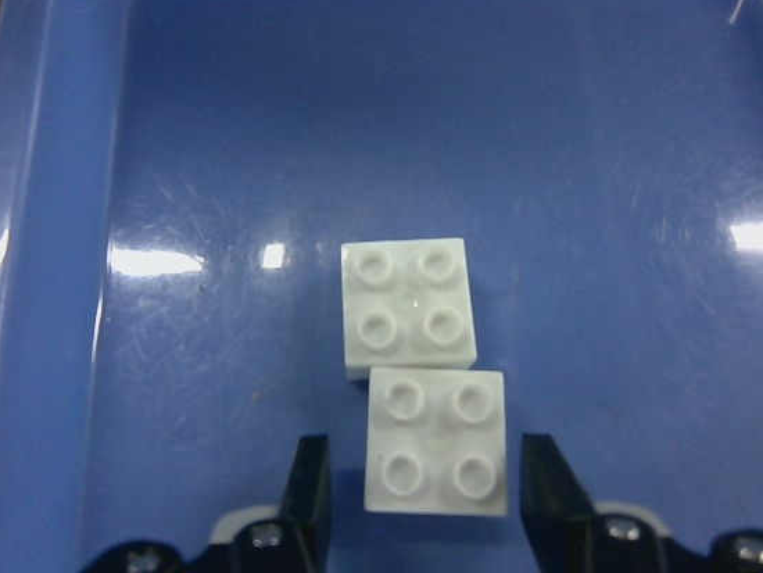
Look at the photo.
- the block at (437, 448) width: 1.2 in.
- the shallow glossy blue plastic tray z distance from camera: 8.3 in.
